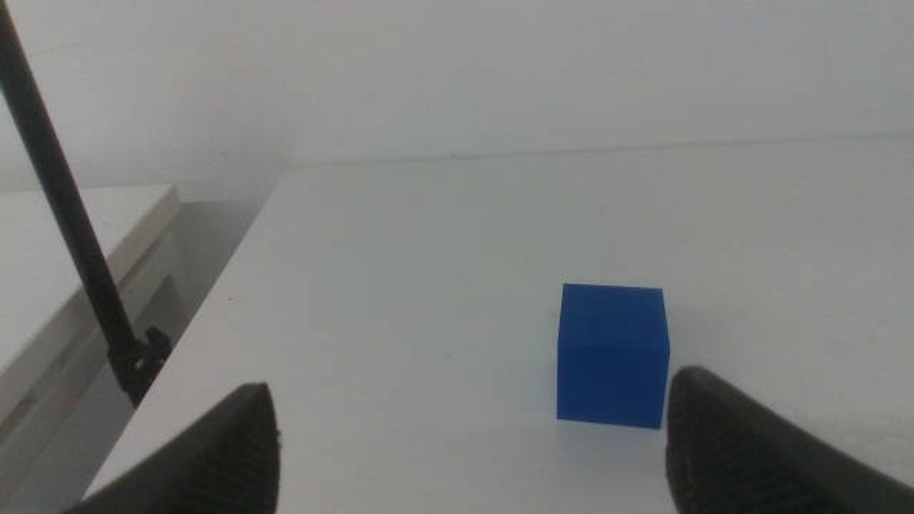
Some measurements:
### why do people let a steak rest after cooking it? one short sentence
resting helps the meat hold on to its juices when you cut it.

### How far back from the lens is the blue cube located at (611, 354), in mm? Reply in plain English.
In this image, the depth of the blue cube located at (611, 354) is roughly 303mm.

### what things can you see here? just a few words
blue cube, white tables, black pole, dark gripper fingers, white wall

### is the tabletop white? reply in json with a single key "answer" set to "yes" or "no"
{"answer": "yes"}

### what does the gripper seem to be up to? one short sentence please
it looks like it's getting ready to pick up an object from the table.

